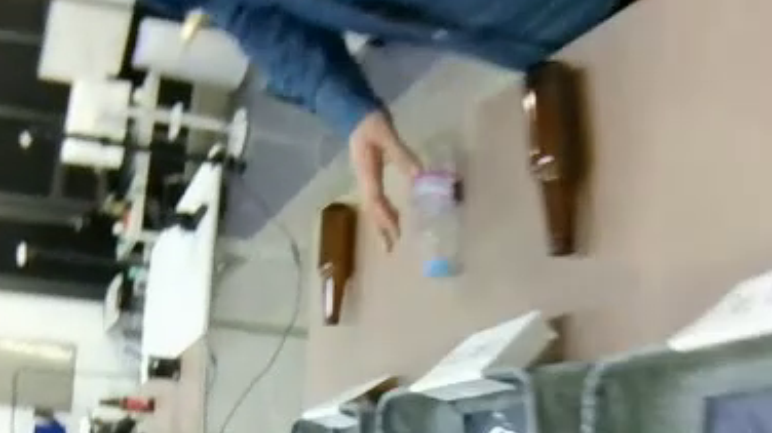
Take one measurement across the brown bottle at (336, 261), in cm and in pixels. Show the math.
Real span: about 19.1 cm
Edges: (333, 323), (339, 204)
Span in the image = sqrt((339 - 333)^2 + (323 - 204)^2) = 119 px
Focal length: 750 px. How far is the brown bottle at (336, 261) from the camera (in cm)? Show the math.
Distance from the camera = focal length * real span / span in the image = 750 * 19.1 / 119 = 120.4 cm
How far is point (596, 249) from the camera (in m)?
0.676
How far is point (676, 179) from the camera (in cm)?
58.7
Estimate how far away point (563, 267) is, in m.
0.717
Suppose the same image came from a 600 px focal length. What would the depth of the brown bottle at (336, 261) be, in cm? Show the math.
Distance from the camera = focal length * real span / span in the image = 600 * 19.1 / 119 = 96.3 cm
